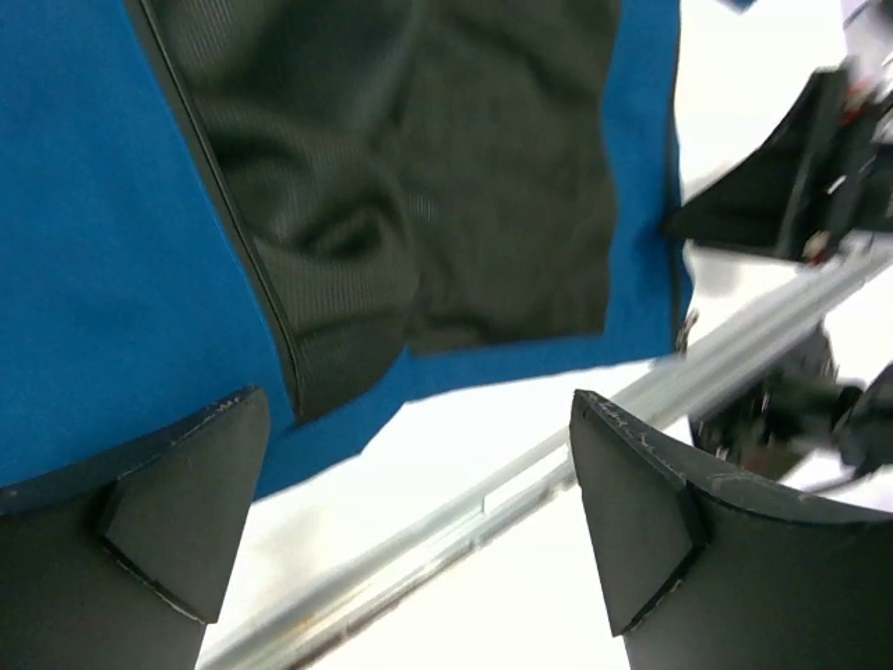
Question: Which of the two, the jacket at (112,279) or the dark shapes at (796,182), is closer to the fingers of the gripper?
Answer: the jacket

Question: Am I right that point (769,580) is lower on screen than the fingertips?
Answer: yes

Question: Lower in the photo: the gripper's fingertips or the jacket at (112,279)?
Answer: the gripper's fingertips

